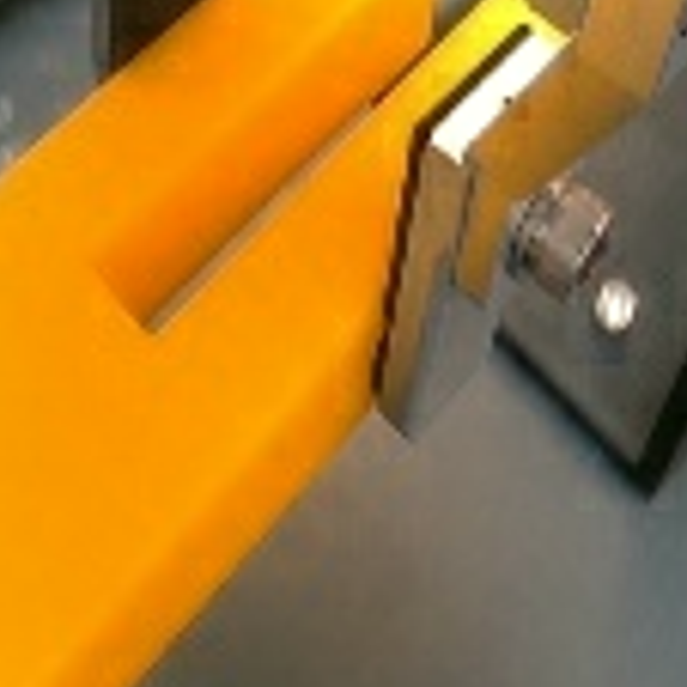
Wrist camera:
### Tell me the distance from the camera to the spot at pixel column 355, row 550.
By my estimate, the spot at pixel column 355, row 550 is 23.4 cm from the camera.

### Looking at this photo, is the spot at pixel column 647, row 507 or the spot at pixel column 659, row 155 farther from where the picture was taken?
Comparing the spot at pixel column 647, row 507 with the spot at pixel column 659, row 155, the object at greater depth is the spot at pixel column 659, row 155.

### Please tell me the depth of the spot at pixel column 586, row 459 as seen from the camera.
The spot at pixel column 586, row 459 lies at roughly 25.3 cm from the camera.

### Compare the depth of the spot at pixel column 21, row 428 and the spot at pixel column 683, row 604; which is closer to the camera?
For the spot at pixel column 21, row 428 versus the spot at pixel column 683, row 604, closer to the camera is the spot at pixel column 21, row 428.

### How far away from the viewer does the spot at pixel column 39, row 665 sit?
The camera sees the spot at pixel column 39, row 665 at a depth of 10.0 cm.

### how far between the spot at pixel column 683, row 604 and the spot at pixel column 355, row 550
The direct distance between the spot at pixel column 683, row 604 and the spot at pixel column 355, row 550 works out to 7.8 cm.

